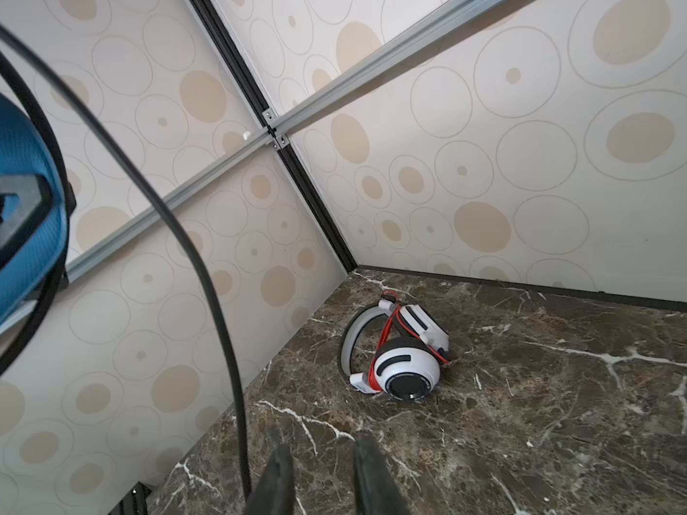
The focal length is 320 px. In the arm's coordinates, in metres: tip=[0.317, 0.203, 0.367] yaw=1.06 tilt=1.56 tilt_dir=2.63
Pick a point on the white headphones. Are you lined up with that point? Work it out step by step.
White headphones: pixel (404, 372)
Going straight down, the gripper lands: below the picture
Gap right in the picture ≈ -0.014 m
Gap up in the picture ≈ 0.288 m
Picture right, in the arm's axes = (cos(yaw), sin(yaw)) = (cos(1.06), sin(1.06)) = (0.489, 0.872)
Picture up, in the arm's axes = (-sin(yaw), cos(yaw)) = (-0.872, 0.489)
Move = gap right · picture right + gap up · picture up = -0.014 · (0.489, 0.872) + 0.288 · (-0.872, 0.489) = (-0.258, 0.129) m
Target = tip + move = (0.317, 0.203) + (-0.258, 0.129) = (0.059, 0.332) m
Length of the move = √((-0.258)² + 0.129²) = 0.288 m
Lined up (within 0.02 m)? 0.288 ≥ 0.02, so no
